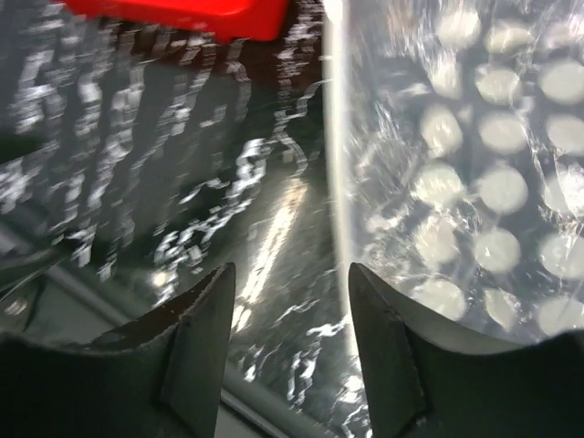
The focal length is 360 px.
Taking depth into account, what's the distance between the surface at (206, 110) and the surface at (530, 304)? A rough figure will do. Answer in a sentence.
The distance separating the surface at (206, 110) and the surface at (530, 304) is roughly 318 mm.
Report the depth value at the surface at (206, 110). A rough figure will do. Answer in a sentence.
The range from the camera to the surface at (206, 110) is 345 mm.
Need to know how much deeper the surface at (30, 221) is than the surface at (530, 304). A rough figure will do. Answer in a sentence.
The surface at (30, 221) is more remote from the camera than the surface at (530, 304) by 170 mm.
Estimate the camera's range to the surface at (35, 145). A rough figure will do. Answer in a sentence.
Looking through the camera, the surface at (35, 145) is about 258 mm away.
